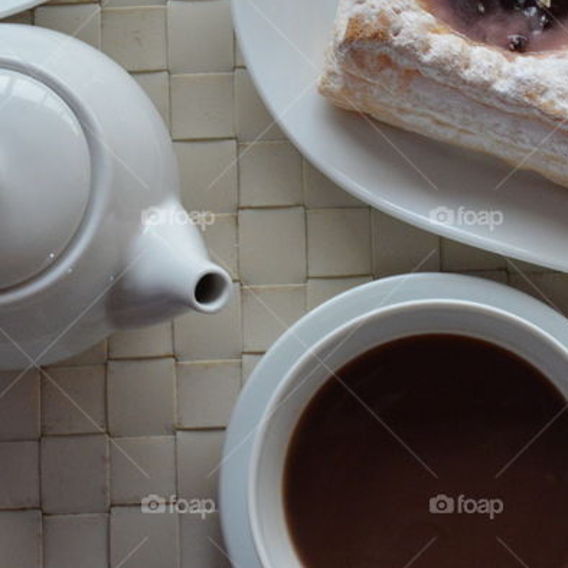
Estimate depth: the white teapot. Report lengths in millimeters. 532
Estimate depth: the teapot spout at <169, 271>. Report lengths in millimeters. 553
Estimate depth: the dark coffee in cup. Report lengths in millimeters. 595
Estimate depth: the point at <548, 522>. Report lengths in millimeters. 592
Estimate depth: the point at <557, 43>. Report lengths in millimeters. 624
